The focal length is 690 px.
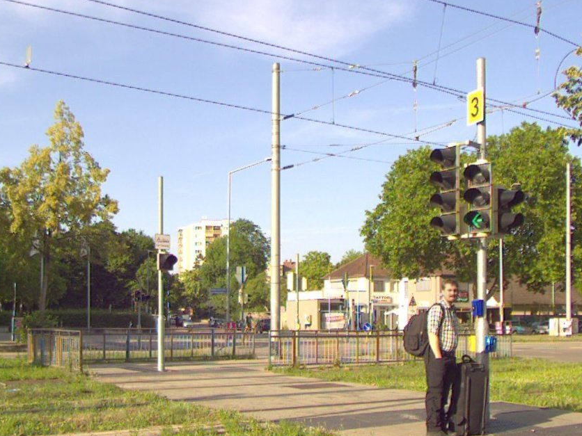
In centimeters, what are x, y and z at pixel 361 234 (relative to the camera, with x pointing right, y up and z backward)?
(600, -152, -6131)

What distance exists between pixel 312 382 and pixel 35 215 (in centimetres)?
2105

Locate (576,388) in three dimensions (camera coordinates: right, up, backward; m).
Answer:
(4.92, -2.88, -12.47)

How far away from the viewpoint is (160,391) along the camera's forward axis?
10397 millimetres

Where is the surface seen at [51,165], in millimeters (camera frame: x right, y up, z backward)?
(-10897, 2333, -30414)

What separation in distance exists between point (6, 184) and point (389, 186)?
38840 mm

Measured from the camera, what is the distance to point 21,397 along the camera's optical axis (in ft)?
32.0

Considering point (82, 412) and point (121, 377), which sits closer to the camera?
point (82, 412)

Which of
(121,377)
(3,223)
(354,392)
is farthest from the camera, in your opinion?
(3,223)

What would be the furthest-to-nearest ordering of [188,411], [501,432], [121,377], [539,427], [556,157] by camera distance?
[556,157]
[121,377]
[188,411]
[539,427]
[501,432]

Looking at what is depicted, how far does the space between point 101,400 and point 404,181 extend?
1864 inches

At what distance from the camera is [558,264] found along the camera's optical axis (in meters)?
55.5

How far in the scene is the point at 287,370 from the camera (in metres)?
15.0

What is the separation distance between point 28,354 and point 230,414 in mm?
10919

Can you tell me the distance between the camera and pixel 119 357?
1871 cm

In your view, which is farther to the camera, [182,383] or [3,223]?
[3,223]

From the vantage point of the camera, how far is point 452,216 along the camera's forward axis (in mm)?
8852

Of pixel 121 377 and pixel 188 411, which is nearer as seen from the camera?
pixel 188 411

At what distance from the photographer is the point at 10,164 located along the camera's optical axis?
30.0m

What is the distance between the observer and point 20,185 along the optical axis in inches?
1106

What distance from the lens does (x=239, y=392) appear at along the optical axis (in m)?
10.8

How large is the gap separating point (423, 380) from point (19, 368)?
9.47 metres

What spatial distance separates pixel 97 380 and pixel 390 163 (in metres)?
56.0
